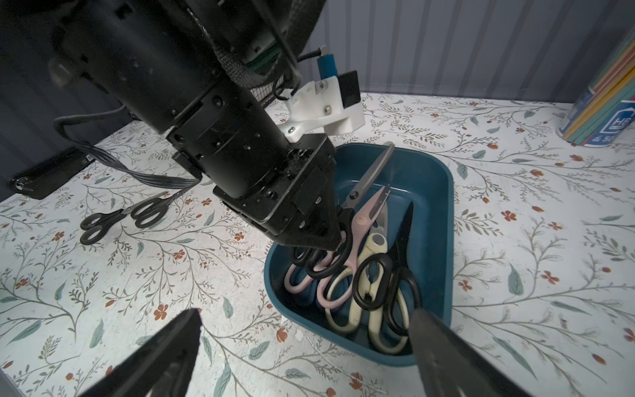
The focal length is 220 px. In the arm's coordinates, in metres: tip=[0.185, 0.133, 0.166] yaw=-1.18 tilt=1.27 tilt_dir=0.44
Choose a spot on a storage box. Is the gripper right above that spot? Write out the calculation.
Storage box: at (443, 182)
Going straight down, the gripper lands at: (331, 386)
Error right in the picture ≈ 0.155 m
Error up in the picture ≈ 0.179 m
Picture right, in the arm's axes = (cos(yaw), sin(yaw)) = (cos(-1.18), sin(-1.18)) = (0.381, -0.925)
Picture up, in the arm's axes = (-sin(yaw), cos(yaw)) = (0.925, 0.381)
Move = error right · picture right + error up · picture up = 0.155 · (0.381, -0.925) + 0.179 · (0.925, 0.381) = (0.225, -0.075) m
Goal = tip + move = (0.185, 0.133) + (0.225, -0.075) = (0.410, 0.058) m
Length of the move = √(0.225² + (-0.075)²) = 0.237 m
Lined up (within 0.02 m)? 0.237 ≥ 0.02, so no
